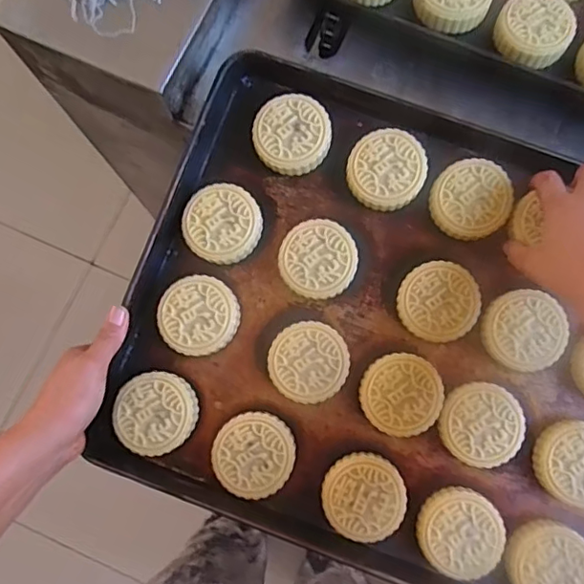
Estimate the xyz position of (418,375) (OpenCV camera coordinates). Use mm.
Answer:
(110, 73, 477)

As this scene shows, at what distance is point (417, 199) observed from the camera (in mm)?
516

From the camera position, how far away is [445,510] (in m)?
0.47

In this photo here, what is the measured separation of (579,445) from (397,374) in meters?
0.17

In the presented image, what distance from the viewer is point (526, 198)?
19.20 inches

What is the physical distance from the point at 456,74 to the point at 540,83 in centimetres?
8.7

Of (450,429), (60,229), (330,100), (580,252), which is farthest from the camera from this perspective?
(60,229)

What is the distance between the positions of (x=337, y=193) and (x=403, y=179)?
0.07 meters

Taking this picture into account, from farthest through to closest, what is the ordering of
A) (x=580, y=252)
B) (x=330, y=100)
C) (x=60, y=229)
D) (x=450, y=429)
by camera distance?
1. (x=60, y=229)
2. (x=330, y=100)
3. (x=450, y=429)
4. (x=580, y=252)

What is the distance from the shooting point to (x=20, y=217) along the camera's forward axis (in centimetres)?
166.4

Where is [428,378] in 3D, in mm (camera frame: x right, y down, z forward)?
(120, 75, 476)

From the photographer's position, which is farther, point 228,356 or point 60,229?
point 60,229

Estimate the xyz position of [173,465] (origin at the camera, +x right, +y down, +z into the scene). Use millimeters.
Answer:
(-107, 157, 506)

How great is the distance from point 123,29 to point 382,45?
0.25 metres

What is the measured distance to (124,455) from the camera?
0.49 meters

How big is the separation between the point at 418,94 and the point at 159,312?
0.33 meters

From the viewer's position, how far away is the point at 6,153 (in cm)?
158.1

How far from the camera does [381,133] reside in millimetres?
500

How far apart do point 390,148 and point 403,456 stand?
27.9cm

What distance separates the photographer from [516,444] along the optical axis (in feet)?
1.53

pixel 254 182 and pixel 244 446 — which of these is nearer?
pixel 244 446

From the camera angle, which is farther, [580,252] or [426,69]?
[426,69]

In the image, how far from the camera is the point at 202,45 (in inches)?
20.90
